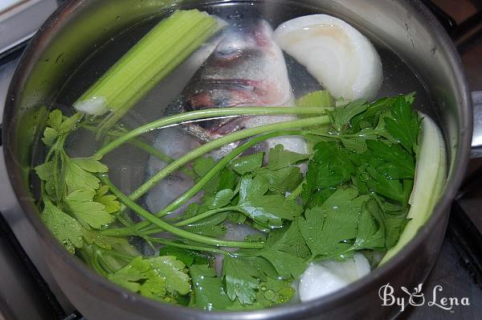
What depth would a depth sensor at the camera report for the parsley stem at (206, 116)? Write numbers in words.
forty-five centimetres
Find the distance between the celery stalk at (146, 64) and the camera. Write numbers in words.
forty-eight centimetres
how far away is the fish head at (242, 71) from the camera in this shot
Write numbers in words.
forty-seven centimetres
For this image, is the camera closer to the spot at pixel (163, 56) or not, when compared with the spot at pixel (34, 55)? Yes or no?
no
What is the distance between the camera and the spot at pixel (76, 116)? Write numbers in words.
forty-five centimetres
